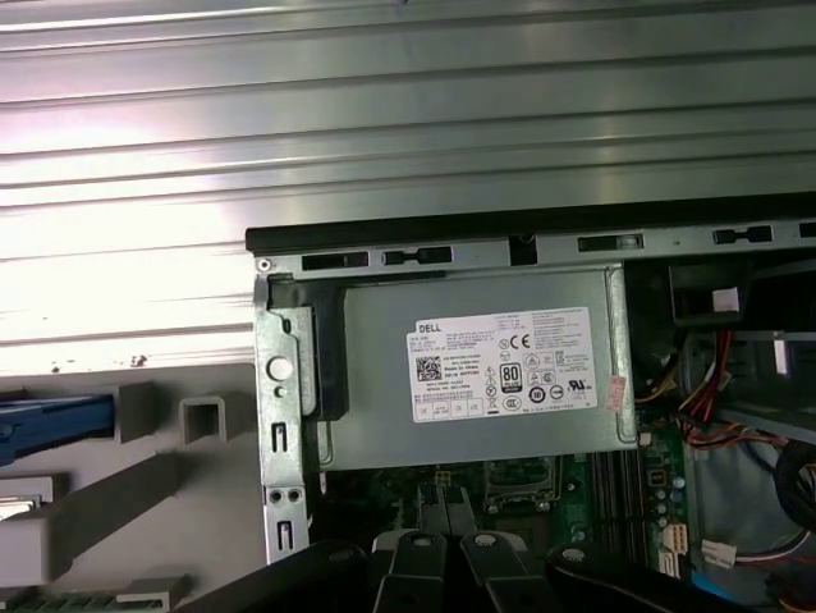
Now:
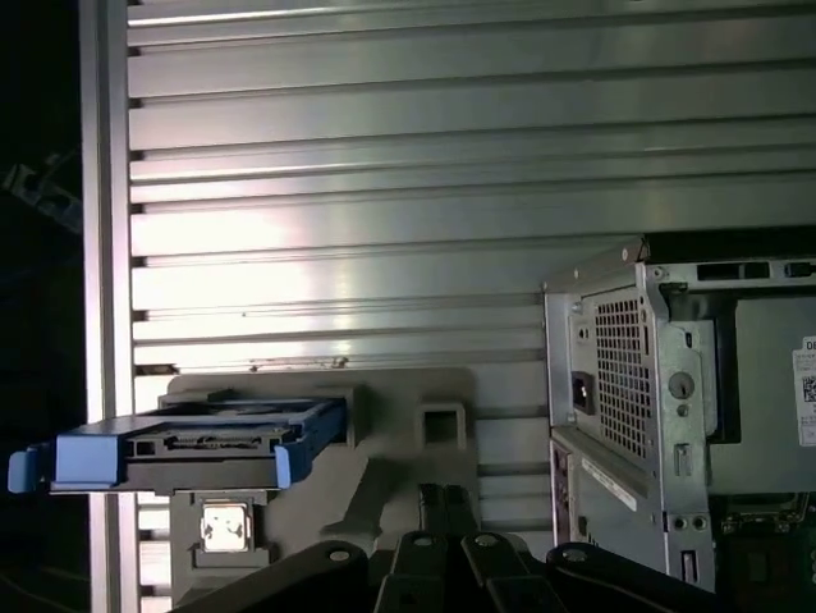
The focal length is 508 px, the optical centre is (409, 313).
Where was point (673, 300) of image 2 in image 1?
[275, 289]
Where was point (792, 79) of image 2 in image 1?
[558, 83]
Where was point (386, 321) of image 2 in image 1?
[177, 321]
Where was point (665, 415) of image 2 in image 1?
[263, 396]
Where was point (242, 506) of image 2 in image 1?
[28, 503]
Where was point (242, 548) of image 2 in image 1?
hidden
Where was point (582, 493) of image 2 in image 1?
hidden
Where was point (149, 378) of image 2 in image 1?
out of view
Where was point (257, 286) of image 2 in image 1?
[53, 289]
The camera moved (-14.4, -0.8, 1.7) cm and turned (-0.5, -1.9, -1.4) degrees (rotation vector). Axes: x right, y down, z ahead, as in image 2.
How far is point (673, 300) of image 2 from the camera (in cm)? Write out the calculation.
Same point in image 1: (275, 289)
Lens distortion: small
With the camera's turn undone = (275, 289) rotated by (0.5, 1.9, 1.4) degrees = (293, 282)
Shift in x = 293 - 673 = -380 px
Pixels from centre = 293 - 409 = -116 px
Depth = (focal length · move right - pixels from centre · move ahead) / shift = (508 · (-14.4) - (-116) · 1.7) / (-380) = (-7315.2 - (-197.2)) / (-380) = -7118 / (-380) = 18.7 cm
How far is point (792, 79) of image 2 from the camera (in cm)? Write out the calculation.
Same point in image 1: (558, 83)
Lens distortion: small
With the camera's turn undone = (558, 83) rotated by (0.5, 1.9, 1.4) degrees = (583, 79)
Shift in x = 583 - 792 = -209 px
Pixels from centre = 583 - 409 = 174 px
Depth = (focal length · move right - pixels from centre · move ahead) / shift = (508 · (-14.4) - 174 · 1.7) / (-209) = (-7315.2 - 295.8) / (-209) = -7611 / (-209) = 36.4 cm
